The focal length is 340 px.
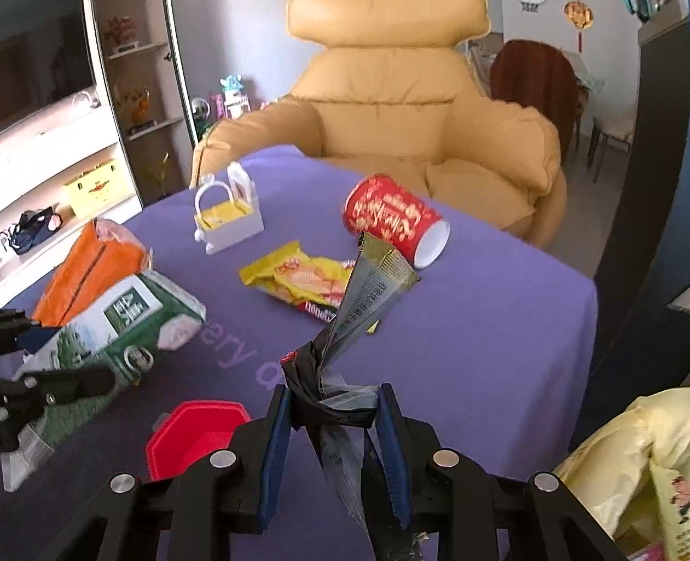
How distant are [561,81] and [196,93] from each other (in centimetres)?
219.3

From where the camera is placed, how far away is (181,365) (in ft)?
0.761

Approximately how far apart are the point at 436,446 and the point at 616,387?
62.3cm

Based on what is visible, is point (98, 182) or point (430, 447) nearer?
point (430, 447)

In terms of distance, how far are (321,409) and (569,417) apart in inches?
8.12

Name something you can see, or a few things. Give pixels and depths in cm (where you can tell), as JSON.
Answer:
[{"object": "twisted foil wrapper", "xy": [359, 321], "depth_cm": 12.4}, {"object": "yellow trash bag", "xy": [660, 452]}]

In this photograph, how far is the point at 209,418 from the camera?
0.564ft

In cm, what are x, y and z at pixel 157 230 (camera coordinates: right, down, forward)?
(-25.3, -7.3, 40.7)

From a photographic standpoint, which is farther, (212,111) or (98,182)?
(212,111)

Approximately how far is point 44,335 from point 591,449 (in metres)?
0.344

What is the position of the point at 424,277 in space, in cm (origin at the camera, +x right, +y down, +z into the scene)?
(7.1, -0.4, 29.7)

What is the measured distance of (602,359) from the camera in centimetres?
47.3

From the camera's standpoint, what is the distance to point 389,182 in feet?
1.031

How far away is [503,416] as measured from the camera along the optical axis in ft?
0.620

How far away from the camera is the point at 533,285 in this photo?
0.927 feet

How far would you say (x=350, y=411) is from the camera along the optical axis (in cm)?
10.8

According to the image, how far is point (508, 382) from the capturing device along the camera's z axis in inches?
8.20

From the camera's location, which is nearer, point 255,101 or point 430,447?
point 430,447
